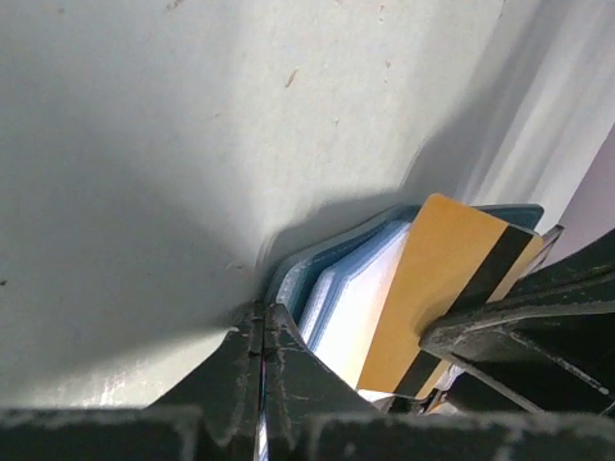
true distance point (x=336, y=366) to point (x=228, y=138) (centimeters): 11.1
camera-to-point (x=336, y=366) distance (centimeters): 19.3
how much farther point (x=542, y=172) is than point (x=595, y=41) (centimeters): 7.2
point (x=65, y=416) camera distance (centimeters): 3.3
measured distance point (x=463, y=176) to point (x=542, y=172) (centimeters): 18.1
